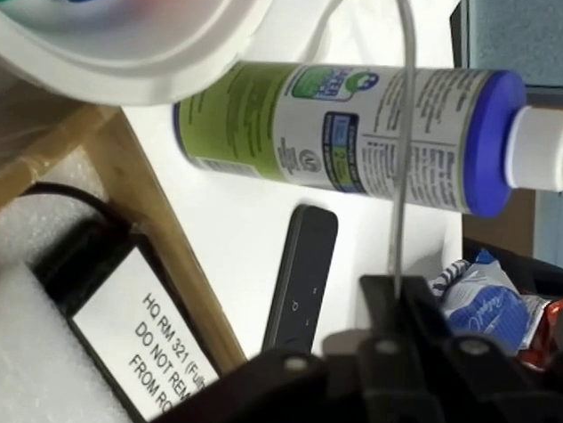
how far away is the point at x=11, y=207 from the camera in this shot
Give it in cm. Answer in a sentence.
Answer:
Measured from the camera, the point at x=11, y=207 is 21 cm away.
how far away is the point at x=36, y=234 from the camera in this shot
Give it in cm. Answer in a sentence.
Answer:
Measured from the camera, the point at x=36, y=234 is 22 cm away.
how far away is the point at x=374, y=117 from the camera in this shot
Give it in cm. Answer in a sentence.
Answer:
Measured from the camera, the point at x=374, y=117 is 23 cm away.
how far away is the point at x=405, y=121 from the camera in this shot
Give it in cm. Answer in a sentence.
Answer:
Measured from the camera, the point at x=405, y=121 is 22 cm away.
